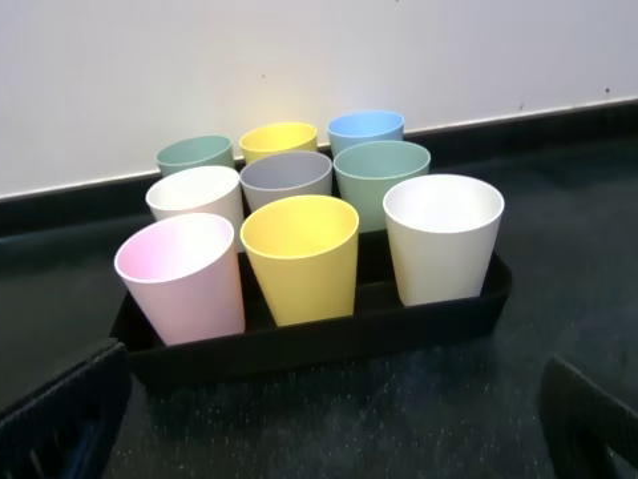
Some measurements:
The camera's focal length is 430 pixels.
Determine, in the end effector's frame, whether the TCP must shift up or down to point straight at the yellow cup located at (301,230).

Down

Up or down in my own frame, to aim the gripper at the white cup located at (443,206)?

Down

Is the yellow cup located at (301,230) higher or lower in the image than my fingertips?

Higher

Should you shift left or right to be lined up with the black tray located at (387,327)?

Right

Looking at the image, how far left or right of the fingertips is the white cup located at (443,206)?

Right by 7.8 centimeters

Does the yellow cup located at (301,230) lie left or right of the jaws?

Left

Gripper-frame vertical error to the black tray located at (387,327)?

Down by 9.7 centimeters

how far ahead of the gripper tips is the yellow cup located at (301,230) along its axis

Approx. 20.2 centimeters

